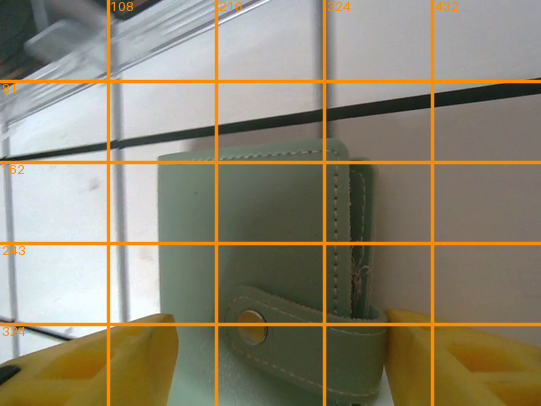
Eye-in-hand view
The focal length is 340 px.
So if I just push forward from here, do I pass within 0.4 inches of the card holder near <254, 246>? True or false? false
